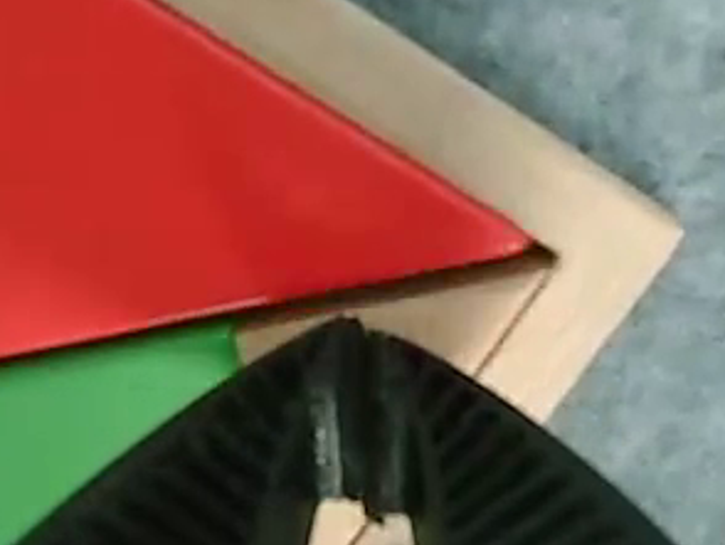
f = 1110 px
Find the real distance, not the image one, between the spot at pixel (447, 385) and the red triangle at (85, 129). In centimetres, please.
Approximately 4.5 cm.

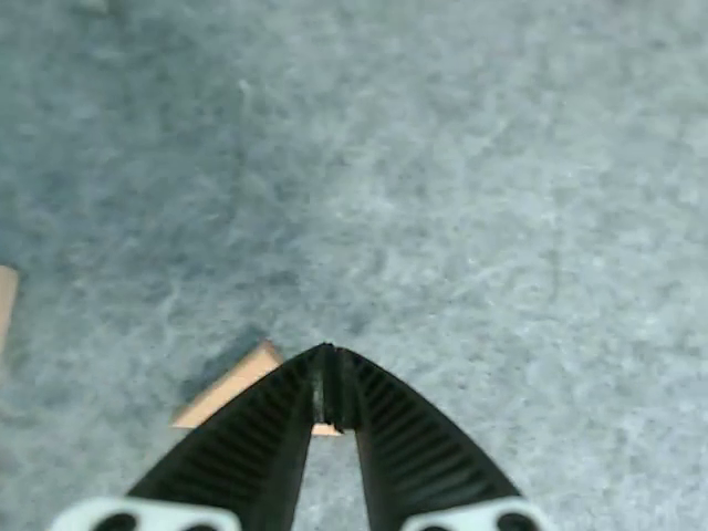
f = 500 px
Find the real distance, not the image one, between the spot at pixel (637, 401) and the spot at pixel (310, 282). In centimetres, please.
Approximately 10.9 cm.

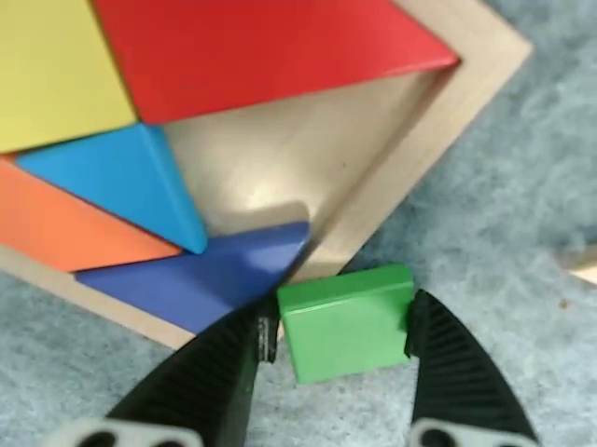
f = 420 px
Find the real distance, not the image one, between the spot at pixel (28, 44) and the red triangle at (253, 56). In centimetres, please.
Approximately 4.3 cm.

